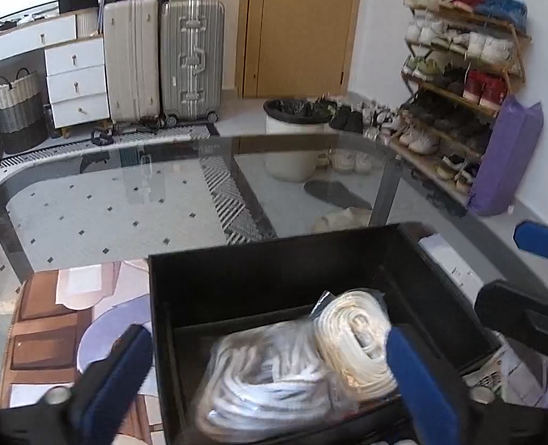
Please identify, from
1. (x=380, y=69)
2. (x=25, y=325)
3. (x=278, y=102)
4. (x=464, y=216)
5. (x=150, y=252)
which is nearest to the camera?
(x=25, y=325)

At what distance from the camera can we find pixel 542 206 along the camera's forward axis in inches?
45.69

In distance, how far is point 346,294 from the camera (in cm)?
22.3

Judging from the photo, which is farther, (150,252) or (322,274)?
(150,252)

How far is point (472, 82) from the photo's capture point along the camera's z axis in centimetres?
120.9

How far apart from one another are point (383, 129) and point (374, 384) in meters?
1.944

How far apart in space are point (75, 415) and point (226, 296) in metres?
0.150

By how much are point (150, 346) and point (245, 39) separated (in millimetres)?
2365

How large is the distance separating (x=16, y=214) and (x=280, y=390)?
40.4cm

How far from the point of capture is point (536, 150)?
3.744 ft

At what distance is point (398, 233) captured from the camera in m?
0.222

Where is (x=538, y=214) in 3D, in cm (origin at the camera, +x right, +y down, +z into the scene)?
(127.7, -5.7, 118.7)

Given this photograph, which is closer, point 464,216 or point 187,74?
point 464,216

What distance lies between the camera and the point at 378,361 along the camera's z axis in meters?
0.182

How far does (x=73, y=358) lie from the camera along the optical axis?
0.603ft

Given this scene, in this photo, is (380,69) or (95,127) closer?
(95,127)

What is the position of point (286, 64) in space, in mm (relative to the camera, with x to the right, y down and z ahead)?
(97, -1196, 2261)

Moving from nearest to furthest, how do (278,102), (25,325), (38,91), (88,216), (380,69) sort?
(25,325) → (88,216) → (278,102) → (38,91) → (380,69)

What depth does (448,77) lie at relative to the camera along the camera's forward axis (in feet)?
4.470

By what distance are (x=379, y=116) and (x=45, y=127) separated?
2.093 meters

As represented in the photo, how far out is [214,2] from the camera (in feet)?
4.633

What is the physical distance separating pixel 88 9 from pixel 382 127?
183.8 centimetres

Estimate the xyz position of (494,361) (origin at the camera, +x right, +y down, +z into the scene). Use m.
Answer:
(0.150, 0.091, 0.168)
